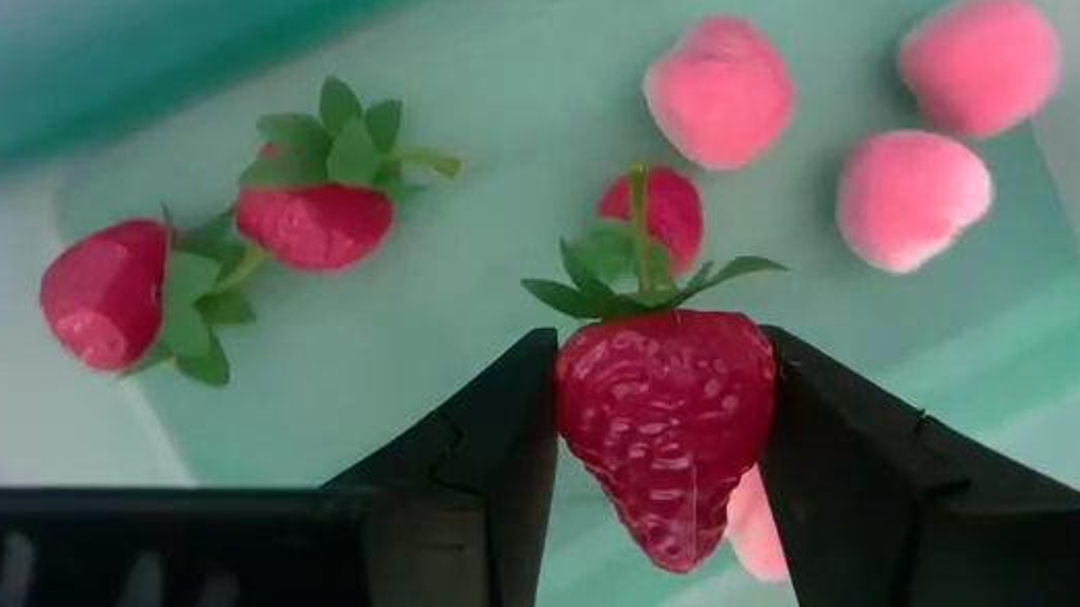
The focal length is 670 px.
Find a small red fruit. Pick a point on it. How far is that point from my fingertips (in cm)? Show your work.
Where the fingertips would meet: at (637, 361), depth ≈ 11.0 cm
Small red fruit: at (100, 298), depth ≈ 13.1 cm
Forward = object depth - fingertip depth = 13.1 - 11.0 = 2.1 cm
Right of the fingertips ≈ -10.4 cm
Down from the fingertips ≈ -0.8 cm
Total distance = sqrt(forward^2 + right^2 + down^2) = sqrt(2.1^2 + (-10.4)^2 + (-0.8)^2) = 10.6 cm
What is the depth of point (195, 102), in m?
0.157
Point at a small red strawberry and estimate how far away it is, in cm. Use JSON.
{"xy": [325, 176], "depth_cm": 13.8}
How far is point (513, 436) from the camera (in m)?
0.068
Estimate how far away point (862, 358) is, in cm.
18.3
